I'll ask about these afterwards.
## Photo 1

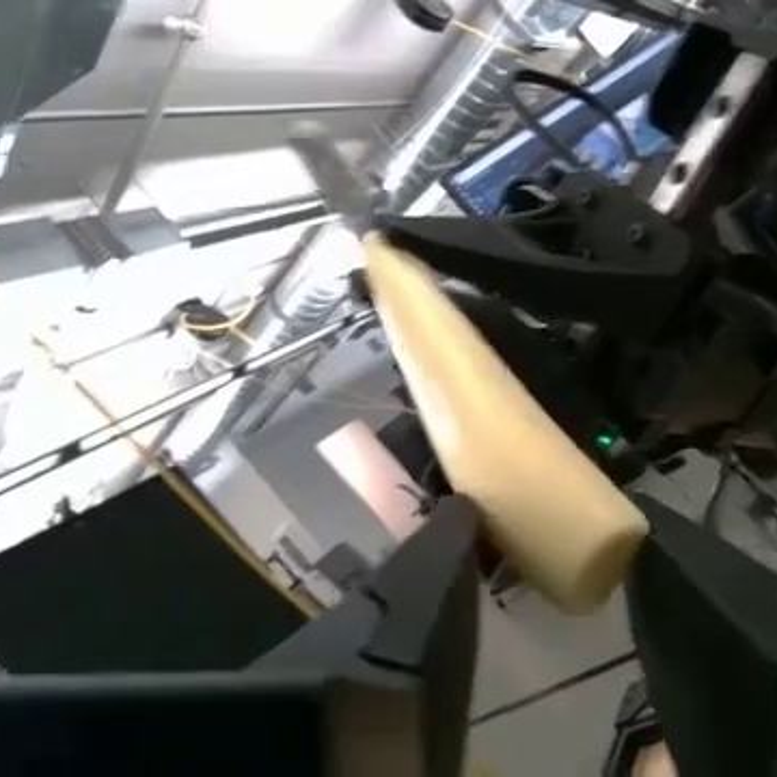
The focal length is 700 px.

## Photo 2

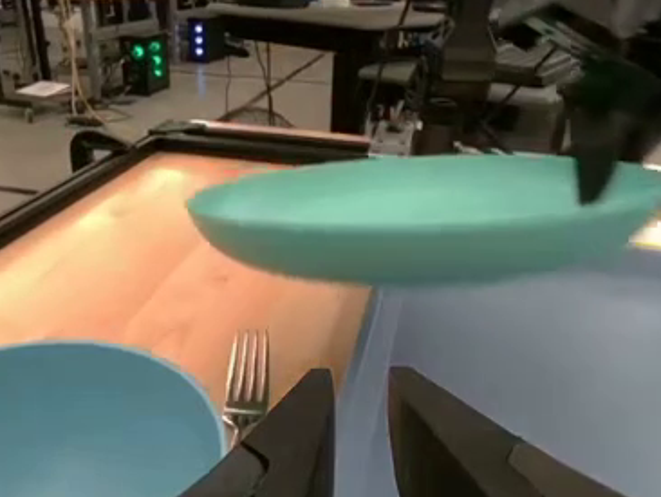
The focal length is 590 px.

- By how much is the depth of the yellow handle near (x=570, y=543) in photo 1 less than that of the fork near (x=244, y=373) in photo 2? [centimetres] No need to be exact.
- 28 centimeters
